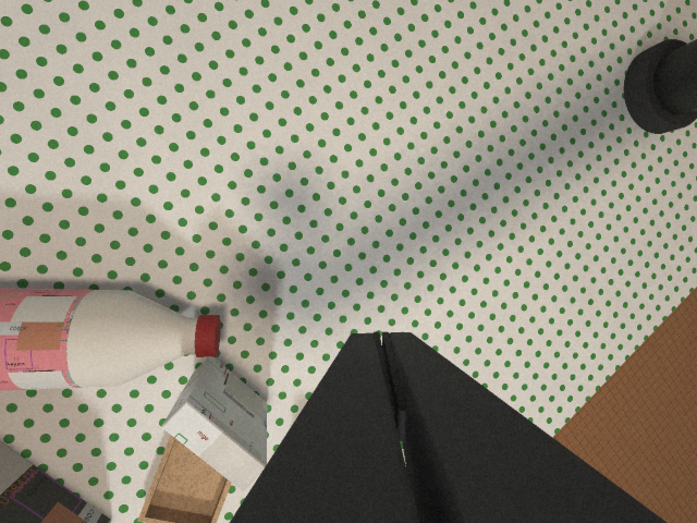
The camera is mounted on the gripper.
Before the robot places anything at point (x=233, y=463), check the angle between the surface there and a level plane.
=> 0°.
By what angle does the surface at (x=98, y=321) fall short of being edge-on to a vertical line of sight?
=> 59°.
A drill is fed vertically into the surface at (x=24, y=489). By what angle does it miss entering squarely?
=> 90°.
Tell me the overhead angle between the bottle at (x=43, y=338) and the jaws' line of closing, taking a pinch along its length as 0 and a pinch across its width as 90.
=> 4°.
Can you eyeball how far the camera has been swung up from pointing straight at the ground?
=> 13°.
